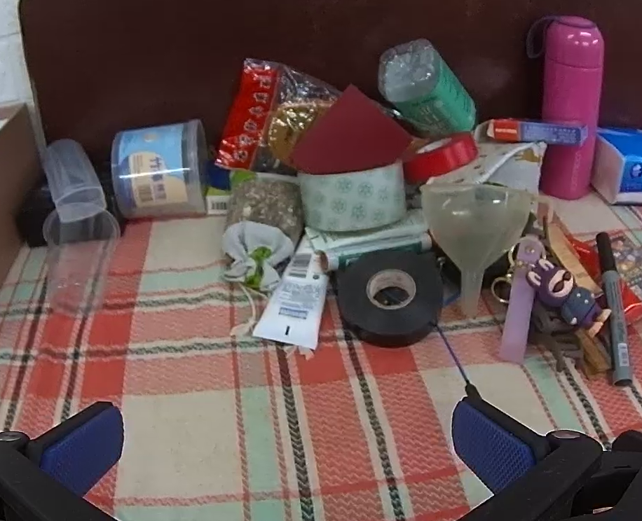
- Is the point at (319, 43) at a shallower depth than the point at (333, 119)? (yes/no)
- No.
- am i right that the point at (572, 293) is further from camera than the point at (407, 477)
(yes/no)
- Yes.
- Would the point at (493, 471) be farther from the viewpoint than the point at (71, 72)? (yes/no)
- No.
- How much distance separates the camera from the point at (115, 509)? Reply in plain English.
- The camera is separated from the point at (115, 509) by 10.2in.
